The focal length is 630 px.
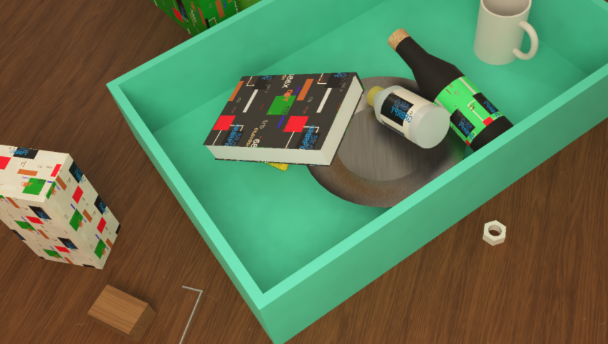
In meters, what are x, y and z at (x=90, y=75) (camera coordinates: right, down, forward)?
(-0.352, -0.159, 1.032)

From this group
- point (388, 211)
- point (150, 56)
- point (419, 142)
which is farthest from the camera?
point (150, 56)

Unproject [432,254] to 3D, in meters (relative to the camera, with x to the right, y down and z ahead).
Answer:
(0.161, 0.103, 0.785)

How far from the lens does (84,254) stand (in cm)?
79.3

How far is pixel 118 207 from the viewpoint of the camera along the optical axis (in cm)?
87.8

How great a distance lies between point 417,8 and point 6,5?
75.1 cm

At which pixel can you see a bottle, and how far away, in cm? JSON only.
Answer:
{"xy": [409, 115], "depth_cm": 81.2}

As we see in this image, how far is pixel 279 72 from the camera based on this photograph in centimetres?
98.3

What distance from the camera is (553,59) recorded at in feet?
3.070

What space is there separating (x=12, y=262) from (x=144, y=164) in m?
0.220

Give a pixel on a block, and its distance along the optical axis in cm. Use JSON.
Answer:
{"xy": [122, 313], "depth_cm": 75.2}

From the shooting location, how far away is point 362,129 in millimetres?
898

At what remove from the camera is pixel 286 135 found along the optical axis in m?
0.746

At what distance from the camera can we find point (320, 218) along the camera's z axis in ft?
2.717

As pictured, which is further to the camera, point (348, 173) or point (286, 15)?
point (286, 15)

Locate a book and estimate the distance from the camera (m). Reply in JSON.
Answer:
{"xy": [286, 118], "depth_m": 0.766}

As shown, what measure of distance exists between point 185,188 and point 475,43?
50.0 cm

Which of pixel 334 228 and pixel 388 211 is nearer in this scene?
pixel 388 211

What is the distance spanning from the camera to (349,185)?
0.838 metres

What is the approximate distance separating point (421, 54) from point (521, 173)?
8.24 inches
